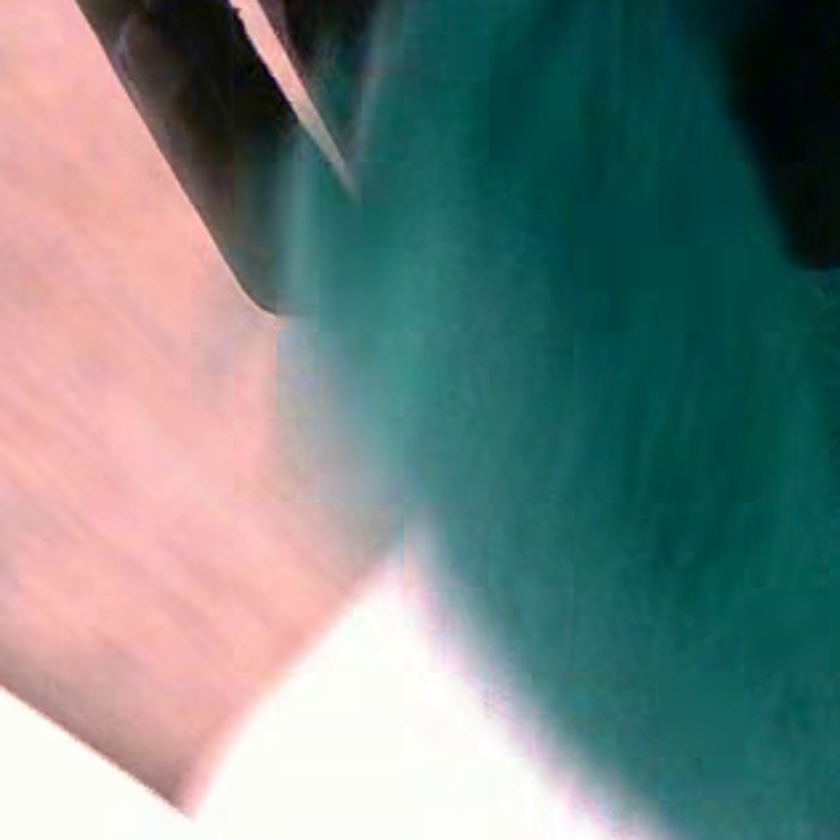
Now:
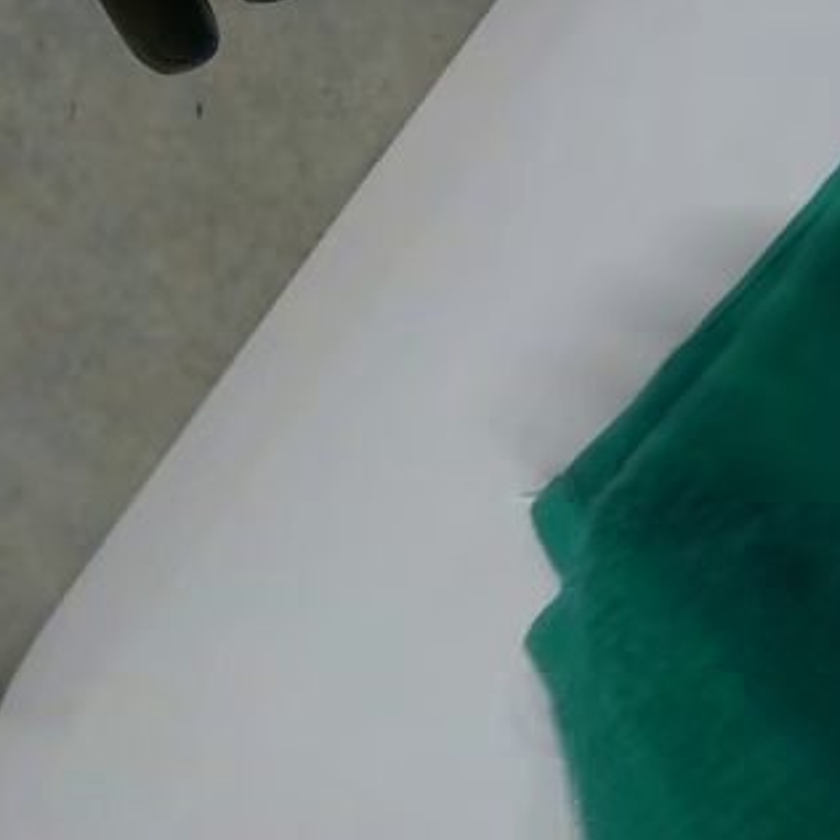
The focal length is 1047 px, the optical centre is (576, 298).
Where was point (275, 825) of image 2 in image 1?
out of view
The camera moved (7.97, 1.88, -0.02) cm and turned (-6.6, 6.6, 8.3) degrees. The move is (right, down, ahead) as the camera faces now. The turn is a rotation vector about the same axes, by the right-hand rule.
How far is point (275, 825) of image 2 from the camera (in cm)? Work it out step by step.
In image 1: out of view, so can't triangulate
Depth: about 29.9 cm
